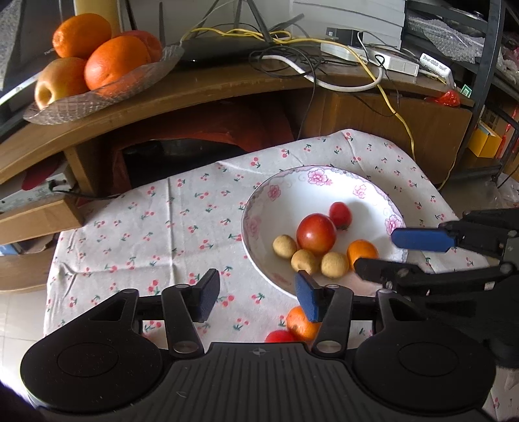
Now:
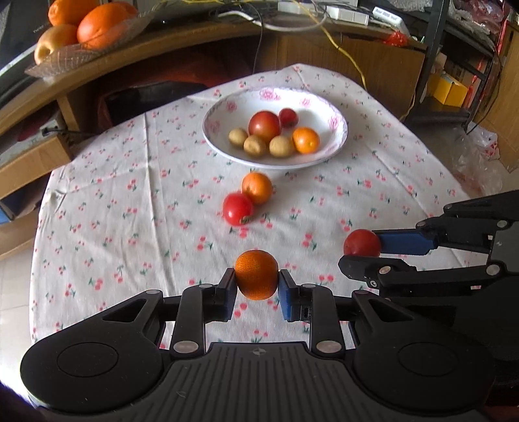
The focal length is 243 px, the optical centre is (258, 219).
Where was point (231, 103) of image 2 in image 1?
[274, 188]
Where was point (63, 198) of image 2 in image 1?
[73, 280]
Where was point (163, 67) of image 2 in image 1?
[191, 117]
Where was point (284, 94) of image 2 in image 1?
[336, 178]
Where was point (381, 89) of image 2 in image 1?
[427, 153]
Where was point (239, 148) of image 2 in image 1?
[285, 262]
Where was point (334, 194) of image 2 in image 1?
hidden
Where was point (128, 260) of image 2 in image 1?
hidden
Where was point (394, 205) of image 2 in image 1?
hidden
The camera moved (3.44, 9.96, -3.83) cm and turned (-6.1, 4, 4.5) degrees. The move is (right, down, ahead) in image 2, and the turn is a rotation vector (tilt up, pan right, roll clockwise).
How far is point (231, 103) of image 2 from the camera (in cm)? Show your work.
Match in image 1: (274, 188)
Lens distortion: too large to triangulate
Depth by eye ≈ 32.5 cm
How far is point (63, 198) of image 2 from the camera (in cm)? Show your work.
Match in image 1: (73, 280)
Lens distortion: too large to triangulate
Depth by eye ≈ 26.2 cm
